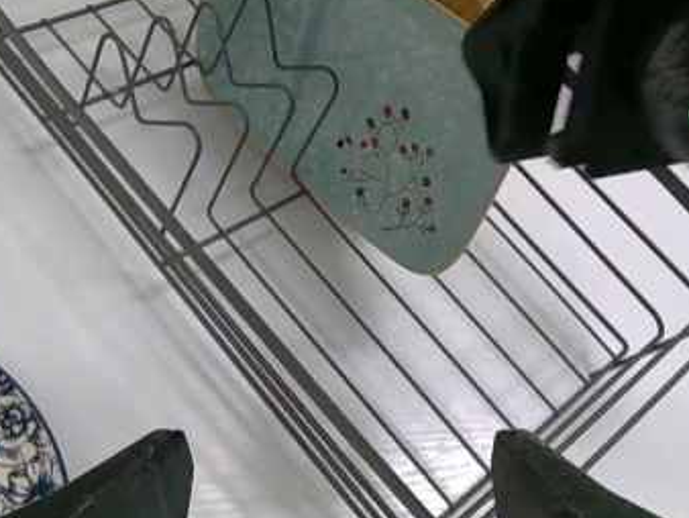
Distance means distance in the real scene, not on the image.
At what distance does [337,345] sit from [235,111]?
0.168 metres

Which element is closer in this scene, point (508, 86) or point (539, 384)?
point (508, 86)

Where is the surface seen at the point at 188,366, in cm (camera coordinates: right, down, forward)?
(-8.0, 5.5, 40.9)

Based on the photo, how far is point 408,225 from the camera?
429 mm

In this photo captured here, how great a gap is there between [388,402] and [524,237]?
16.2 centimetres

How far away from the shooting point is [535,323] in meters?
0.485

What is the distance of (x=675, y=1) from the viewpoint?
0.741 ft

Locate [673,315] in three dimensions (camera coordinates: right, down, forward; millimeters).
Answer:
(221, 37, 526)

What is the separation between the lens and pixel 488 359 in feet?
1.516

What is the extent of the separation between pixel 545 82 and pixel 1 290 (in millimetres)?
285

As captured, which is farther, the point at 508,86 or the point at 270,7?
the point at 270,7

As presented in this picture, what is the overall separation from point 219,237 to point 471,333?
0.514 ft

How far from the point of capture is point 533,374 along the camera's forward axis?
466 mm

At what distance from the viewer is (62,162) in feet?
1.498

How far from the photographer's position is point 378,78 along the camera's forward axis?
0.413m

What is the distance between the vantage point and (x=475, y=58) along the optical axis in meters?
0.315

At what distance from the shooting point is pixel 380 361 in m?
0.441

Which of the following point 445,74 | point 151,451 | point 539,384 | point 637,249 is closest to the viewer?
point 151,451

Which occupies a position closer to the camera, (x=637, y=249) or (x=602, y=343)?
(x=602, y=343)

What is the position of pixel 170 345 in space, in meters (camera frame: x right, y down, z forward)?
(-0.090, 0.045, 0.412)

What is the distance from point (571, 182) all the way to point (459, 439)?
228 millimetres

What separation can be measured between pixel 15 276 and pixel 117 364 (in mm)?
69

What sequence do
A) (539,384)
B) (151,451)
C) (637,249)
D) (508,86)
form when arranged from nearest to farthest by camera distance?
(151,451) → (508,86) → (539,384) → (637,249)
